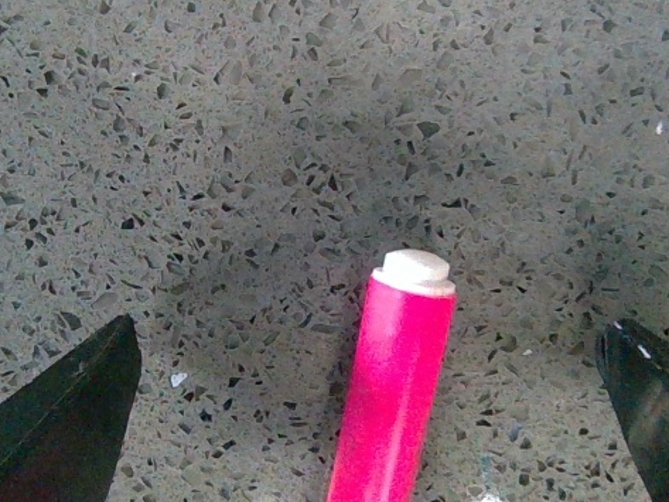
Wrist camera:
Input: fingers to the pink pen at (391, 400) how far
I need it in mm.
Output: 12 millimetres
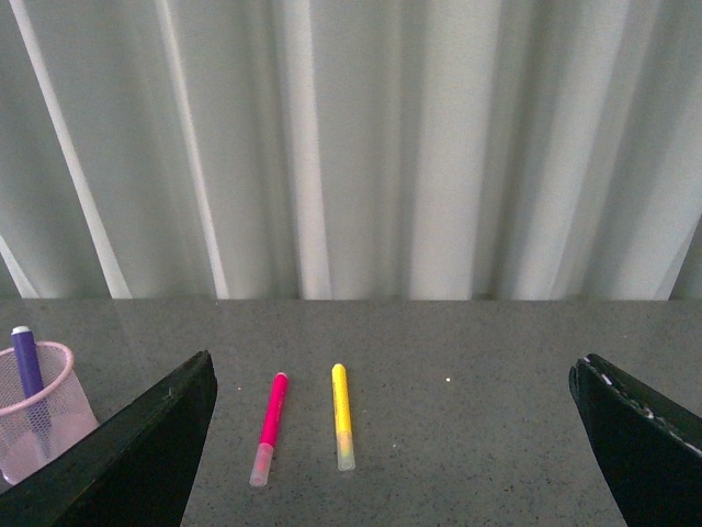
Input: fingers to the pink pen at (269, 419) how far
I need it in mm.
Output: 378 millimetres
